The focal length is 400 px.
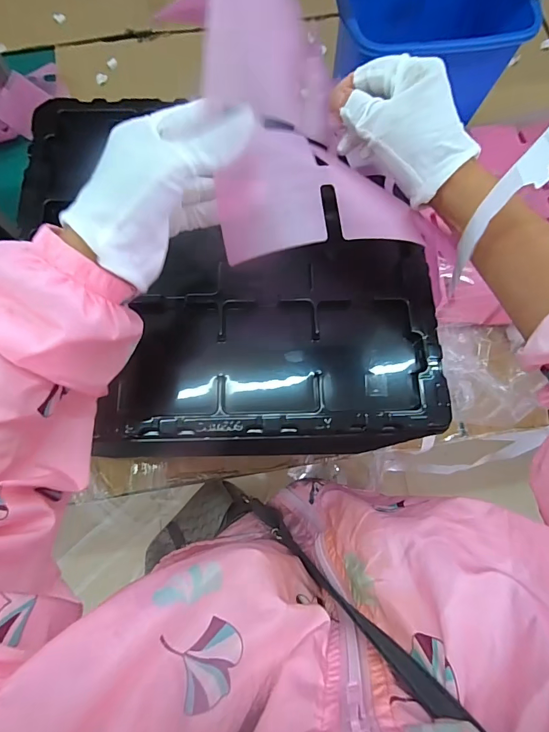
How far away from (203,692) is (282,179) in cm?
28.8

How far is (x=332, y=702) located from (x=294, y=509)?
25.9 cm

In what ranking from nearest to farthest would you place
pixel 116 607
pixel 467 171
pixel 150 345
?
pixel 116 607 < pixel 467 171 < pixel 150 345

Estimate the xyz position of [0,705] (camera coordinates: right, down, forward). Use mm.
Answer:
(-101, 125, 147)

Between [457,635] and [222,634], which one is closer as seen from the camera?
[457,635]

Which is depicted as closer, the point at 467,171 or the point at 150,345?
the point at 467,171

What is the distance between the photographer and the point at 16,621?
199 mm

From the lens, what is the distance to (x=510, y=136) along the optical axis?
0.642 metres

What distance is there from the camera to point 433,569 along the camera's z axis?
22.0cm

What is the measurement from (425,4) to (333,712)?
0.890 metres

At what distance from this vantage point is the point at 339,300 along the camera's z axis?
444mm

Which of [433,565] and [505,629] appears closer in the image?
[505,629]

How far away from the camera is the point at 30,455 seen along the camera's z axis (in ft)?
0.789

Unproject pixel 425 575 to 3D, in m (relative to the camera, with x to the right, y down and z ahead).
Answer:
(0.082, 0.115, 0.223)

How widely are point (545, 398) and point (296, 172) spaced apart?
239 mm

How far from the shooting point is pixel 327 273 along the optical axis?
17.05 inches

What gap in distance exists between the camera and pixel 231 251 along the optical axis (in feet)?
0.879

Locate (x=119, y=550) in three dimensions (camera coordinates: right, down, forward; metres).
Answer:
(-0.489, 0.576, 1.243)

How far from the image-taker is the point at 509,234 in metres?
0.265

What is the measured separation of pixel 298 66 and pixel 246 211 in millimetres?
115

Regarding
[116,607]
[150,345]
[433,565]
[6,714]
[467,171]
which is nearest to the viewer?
[6,714]

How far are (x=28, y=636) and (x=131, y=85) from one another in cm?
91.4

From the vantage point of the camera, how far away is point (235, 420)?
31.4 centimetres
